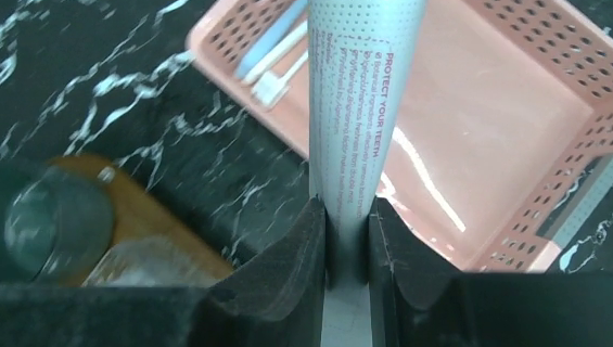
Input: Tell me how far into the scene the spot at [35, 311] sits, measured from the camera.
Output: 3.5 centimeters
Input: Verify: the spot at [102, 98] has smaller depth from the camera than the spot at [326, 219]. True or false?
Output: False
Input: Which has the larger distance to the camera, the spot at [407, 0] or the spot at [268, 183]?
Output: The spot at [268, 183]
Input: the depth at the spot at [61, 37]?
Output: 42.8 centimeters
